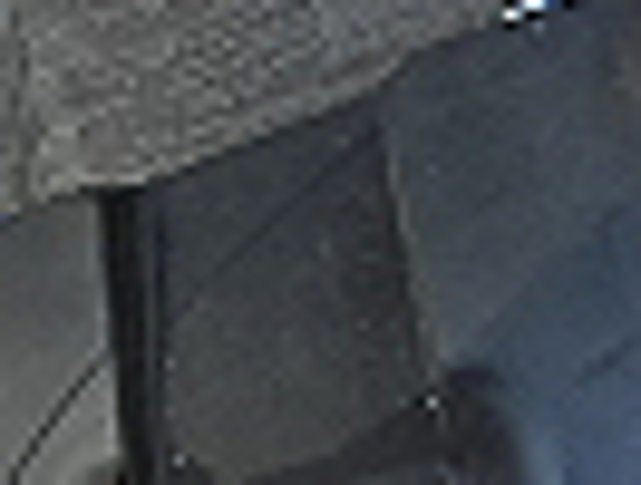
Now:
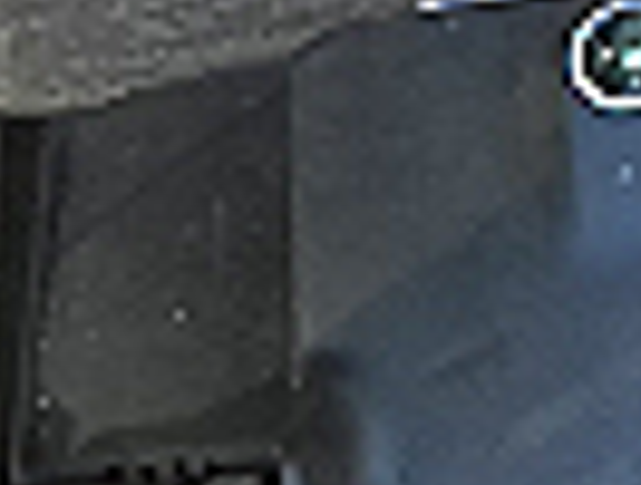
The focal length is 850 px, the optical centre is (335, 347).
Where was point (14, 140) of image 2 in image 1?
[114, 212]
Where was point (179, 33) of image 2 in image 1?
[235, 100]
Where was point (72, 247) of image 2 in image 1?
[184, 307]
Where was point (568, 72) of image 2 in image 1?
out of view
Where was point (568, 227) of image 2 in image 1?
out of view
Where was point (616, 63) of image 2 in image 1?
out of view
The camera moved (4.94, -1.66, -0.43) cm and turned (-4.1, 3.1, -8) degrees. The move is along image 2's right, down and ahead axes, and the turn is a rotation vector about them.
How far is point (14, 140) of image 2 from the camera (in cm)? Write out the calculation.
Match in image 1: (114, 212)
Lens distortion: small
Without the rotation = (114, 212) rotated by (4.1, -3.1, 8) degrees = (86, 113)
Shift in x = 86 - 14 = 72 px
Pixels from centre = 86 - 335 = -249 px
Depth = (focal length × move right - pixels from centre × move ahead) / shift = (850 × 4.94 - (-249) × (-0.43)) / 72 = (4199 - 107.07) / 72 = 4091.93 / 72 = 56.8 cm
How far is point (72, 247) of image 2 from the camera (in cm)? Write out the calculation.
Match in image 1: (184, 307)
Lens distortion: small
Without the rotation = (184, 307) rotated by (4.1, -3.1, 8) degrees = (146, 221)
Shift in x = 146 - 72 = 74 px
Pixels from centre = 146 - 335 = -189 px
Depth = (focal length × move right - pixels from centre × move ahead) / shift = (850 × 4.94 - (-189) × (-0.43)) / 74 = (4199 - 81.27) / 74 = 4117.73 / 74 = 55.6 cm
